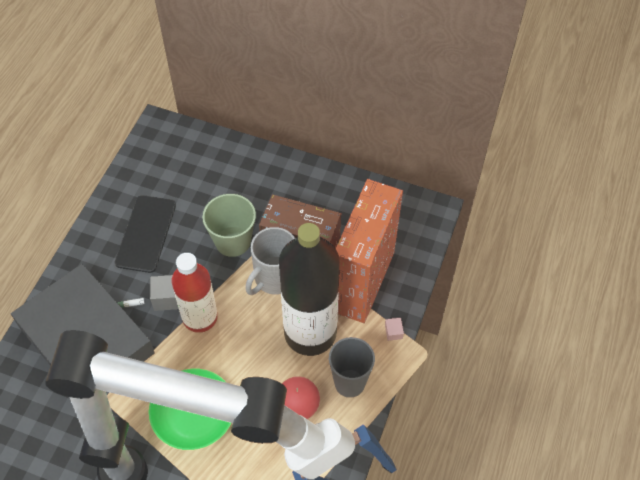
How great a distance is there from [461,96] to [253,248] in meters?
0.457

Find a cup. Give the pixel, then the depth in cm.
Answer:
(230,222), 158.2 cm

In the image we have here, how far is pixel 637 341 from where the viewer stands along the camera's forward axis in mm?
2338

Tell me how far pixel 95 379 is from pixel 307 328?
0.455m

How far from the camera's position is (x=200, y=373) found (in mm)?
1423

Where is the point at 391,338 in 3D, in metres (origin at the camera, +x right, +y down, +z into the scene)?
(0.118, 0.162, 1.472)

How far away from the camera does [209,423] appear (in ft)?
4.589

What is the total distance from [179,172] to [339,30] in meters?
0.394

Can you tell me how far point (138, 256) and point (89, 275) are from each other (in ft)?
0.332

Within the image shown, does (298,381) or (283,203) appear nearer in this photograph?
(298,381)

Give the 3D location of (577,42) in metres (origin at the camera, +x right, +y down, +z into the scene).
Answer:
(0.834, -0.640, 2.896)

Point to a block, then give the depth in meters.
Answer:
(162,293), 1.476 meters

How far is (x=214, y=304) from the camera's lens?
1456mm

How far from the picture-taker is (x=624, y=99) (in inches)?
109.06

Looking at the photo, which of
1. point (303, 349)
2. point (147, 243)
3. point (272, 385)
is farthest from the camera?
point (147, 243)

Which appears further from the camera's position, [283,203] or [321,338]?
[283,203]

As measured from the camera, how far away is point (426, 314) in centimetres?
227.4

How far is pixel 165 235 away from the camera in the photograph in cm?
157.7

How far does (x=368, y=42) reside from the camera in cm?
154.7
